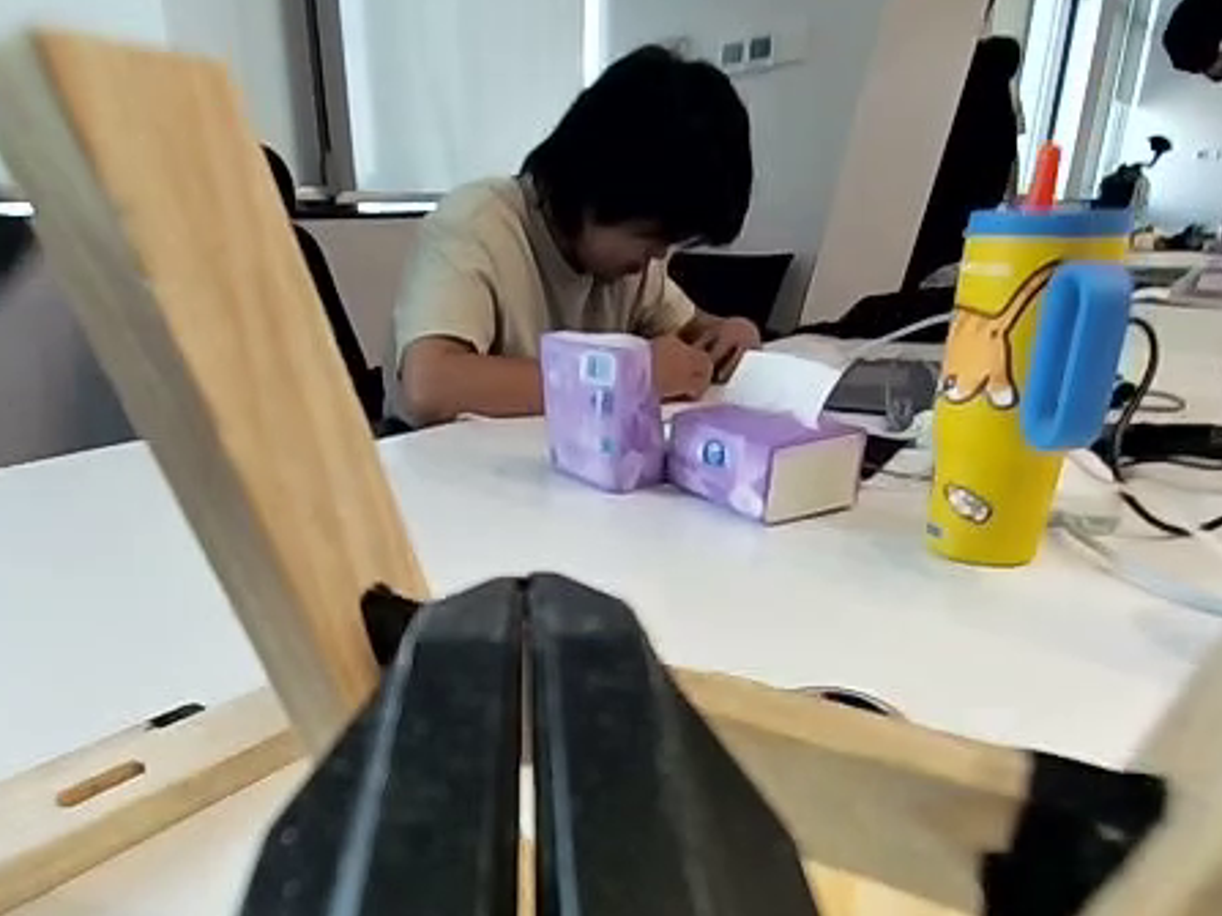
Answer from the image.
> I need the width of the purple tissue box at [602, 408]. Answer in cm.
9.9 cm
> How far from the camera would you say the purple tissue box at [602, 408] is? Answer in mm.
668 mm
